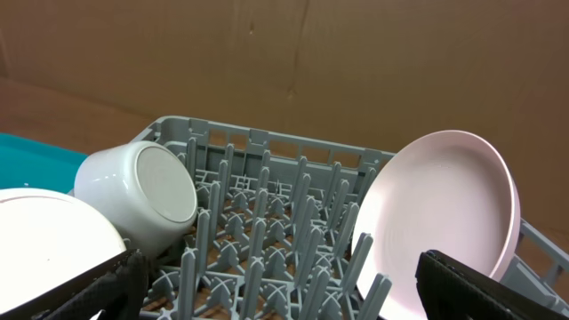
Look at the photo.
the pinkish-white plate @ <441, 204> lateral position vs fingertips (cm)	right: 16
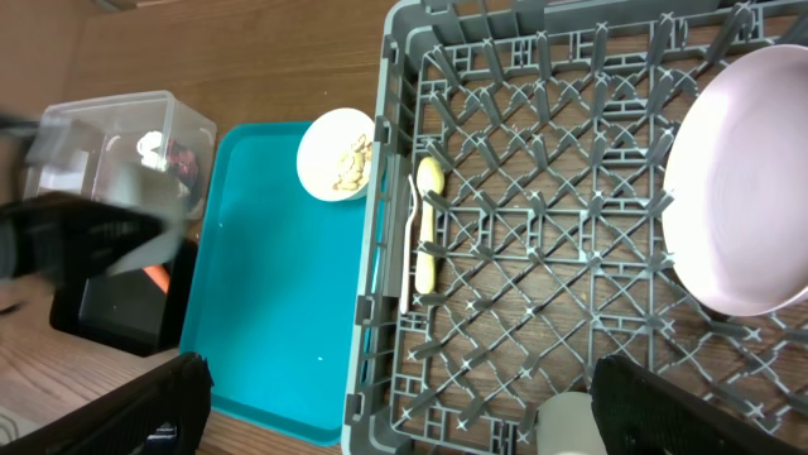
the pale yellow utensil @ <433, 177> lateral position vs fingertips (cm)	right: 4
